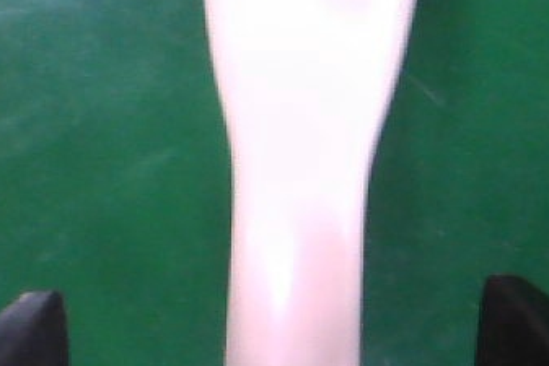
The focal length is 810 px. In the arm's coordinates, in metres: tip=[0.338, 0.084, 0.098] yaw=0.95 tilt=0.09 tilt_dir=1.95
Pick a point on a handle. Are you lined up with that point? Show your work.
Handle: at (308, 21)
Where the gripper would land: (261, 267)
Offset right in the image ≈ 0.008 m
Offset up in the image ≈ 0.042 m
Image right, in the arm's axes = (cos(yaw), sin(yaw)) = (cos(0.95), sin(0.95)) = (0.582, 0.813)
Image up, in the arm's axes = (-sin(yaw), cos(yaw)) = (-0.813, 0.582)
Move = offset right × image right + offset up × image up = 0.008 × (0.582, 0.813) + 0.042 × (-0.813, 0.582) = (-0.029, 0.031) m
New position = tip + move = (0.338, 0.084) + (-0.029, 0.031) = (0.309, 0.115) m
Distance to move = √((-0.029)² + 0.031²) = 0.042 m
Lined up (within 0.02 m)? 0.042 ≥ 0.02, so no
